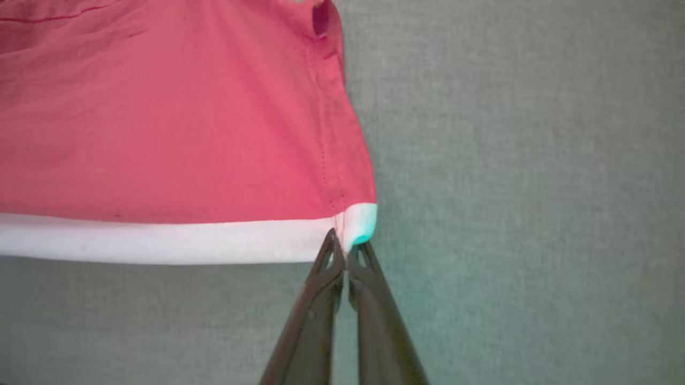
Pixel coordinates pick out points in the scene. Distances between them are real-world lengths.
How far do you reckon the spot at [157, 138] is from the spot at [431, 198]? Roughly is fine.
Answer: Best guess: 0.17 m.
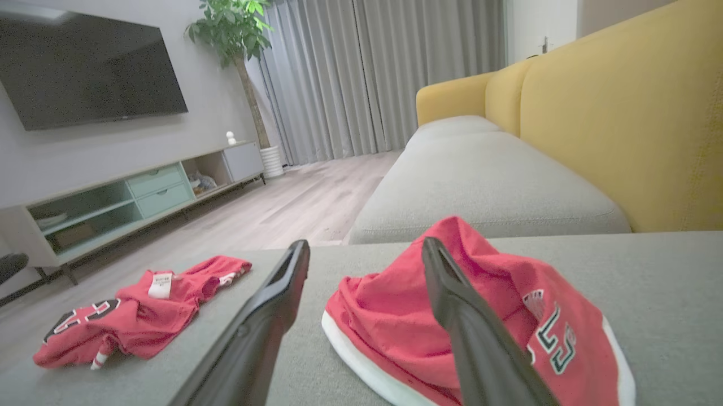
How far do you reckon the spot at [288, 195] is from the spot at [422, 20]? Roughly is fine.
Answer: Best guess: 2.43 m.
